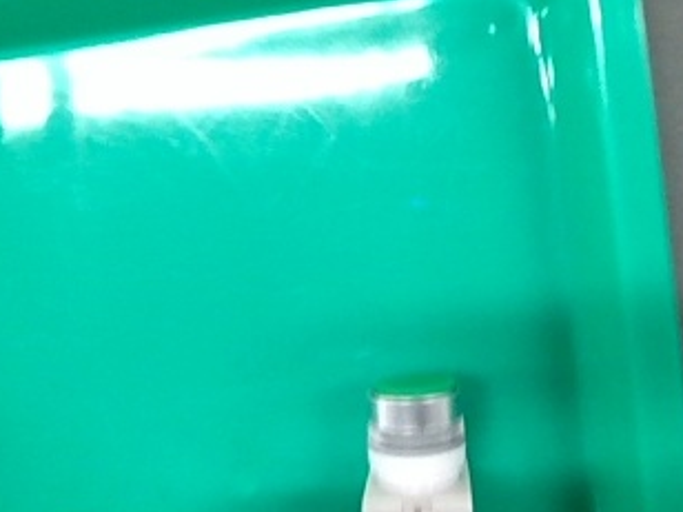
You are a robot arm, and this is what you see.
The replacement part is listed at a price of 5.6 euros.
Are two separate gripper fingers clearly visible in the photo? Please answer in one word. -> No
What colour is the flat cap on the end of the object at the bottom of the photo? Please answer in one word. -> Green
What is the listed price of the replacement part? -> 5.6 euros
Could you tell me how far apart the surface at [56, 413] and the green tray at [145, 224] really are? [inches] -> 2.7 in
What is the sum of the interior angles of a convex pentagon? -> The interior angles of a convex pentagon sum to 540 degrees.
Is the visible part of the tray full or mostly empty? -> The visible part of the tray is mostly empty.
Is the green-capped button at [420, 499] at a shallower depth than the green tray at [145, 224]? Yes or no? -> Yes
